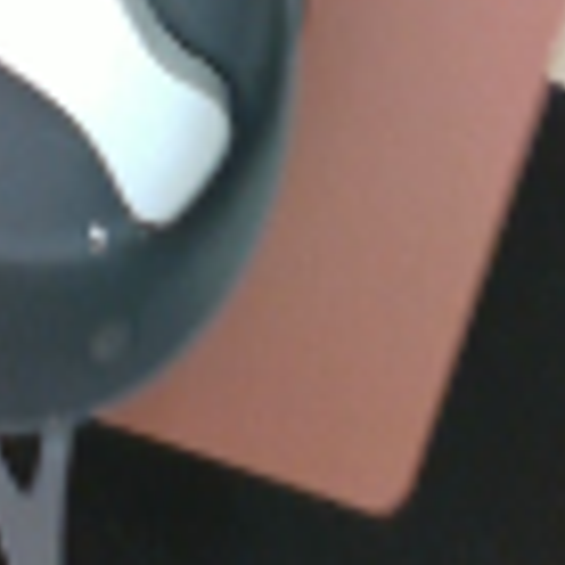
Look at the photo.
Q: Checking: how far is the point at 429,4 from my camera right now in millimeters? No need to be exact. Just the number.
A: 219
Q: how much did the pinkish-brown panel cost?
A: can't tell from a photo
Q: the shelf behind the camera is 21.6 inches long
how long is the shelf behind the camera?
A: it's 21.6 inches long.
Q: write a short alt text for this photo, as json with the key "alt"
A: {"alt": "blurry close-up of a dark grey round container with a smooth white object inside, over a pinkish-brown flat panel on black"}
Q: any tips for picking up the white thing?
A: grip it gently by its rounded end and lift it straight up so it clears the rim.
